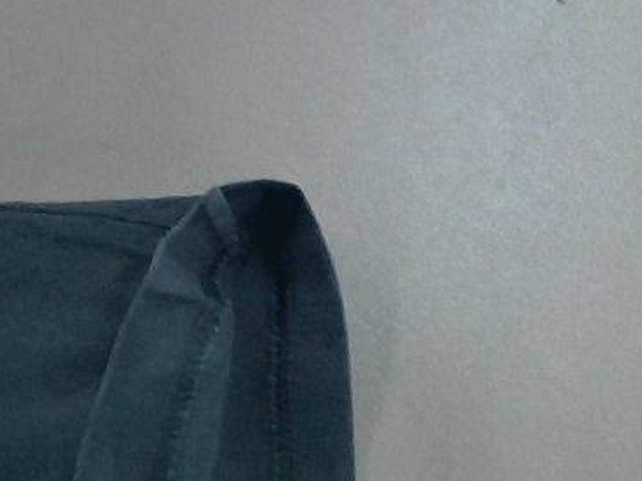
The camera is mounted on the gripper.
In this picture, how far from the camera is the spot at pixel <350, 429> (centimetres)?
Close to 21.0 cm.

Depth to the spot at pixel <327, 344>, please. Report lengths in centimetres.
I'd say 21.4 cm.

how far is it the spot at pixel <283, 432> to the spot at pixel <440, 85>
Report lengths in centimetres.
Around 11.4 cm, point to point.

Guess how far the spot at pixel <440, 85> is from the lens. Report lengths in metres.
Looks like 0.251 m.

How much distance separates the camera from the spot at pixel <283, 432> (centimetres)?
Roughly 21.0 cm.

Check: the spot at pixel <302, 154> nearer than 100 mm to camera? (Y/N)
N

